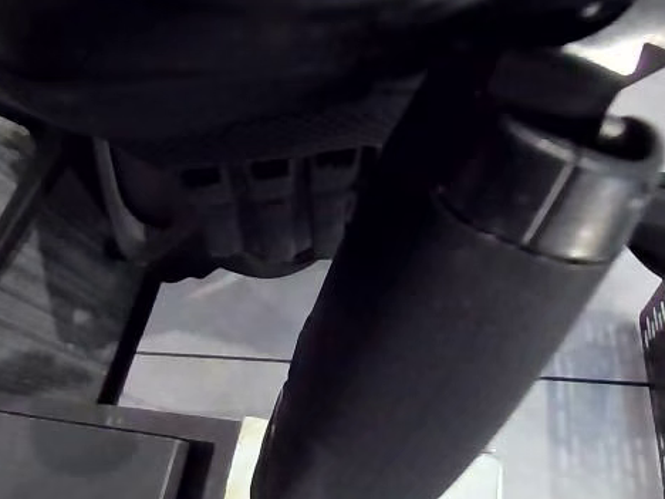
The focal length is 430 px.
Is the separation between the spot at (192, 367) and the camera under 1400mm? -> Yes
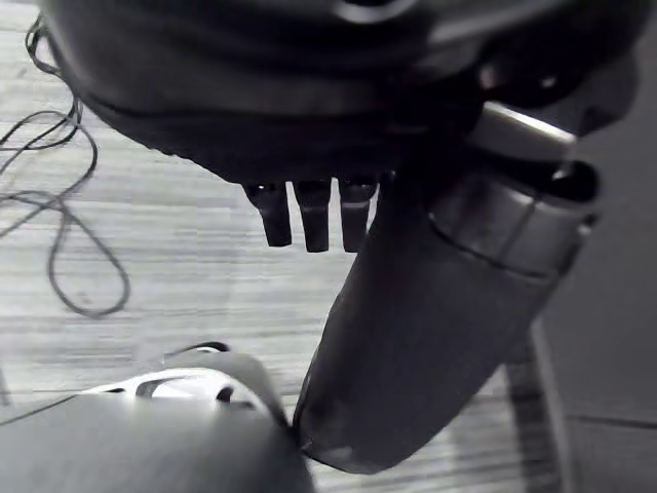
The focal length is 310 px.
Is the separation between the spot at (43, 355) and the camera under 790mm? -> Yes
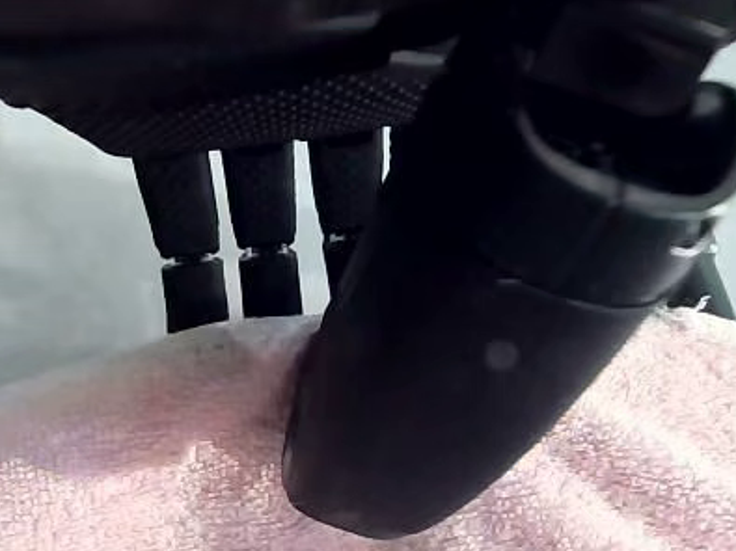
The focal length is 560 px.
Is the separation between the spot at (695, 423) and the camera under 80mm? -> No
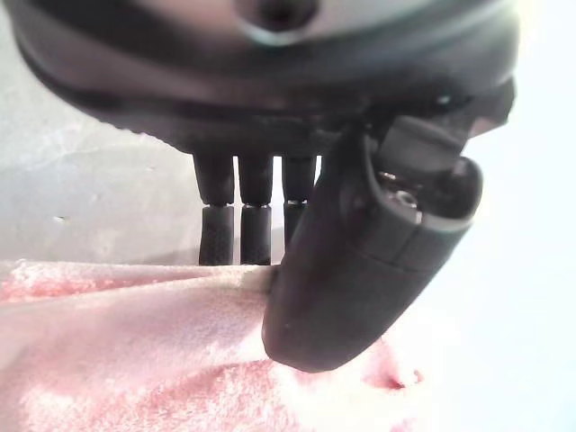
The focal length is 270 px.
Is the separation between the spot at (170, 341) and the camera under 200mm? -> Yes
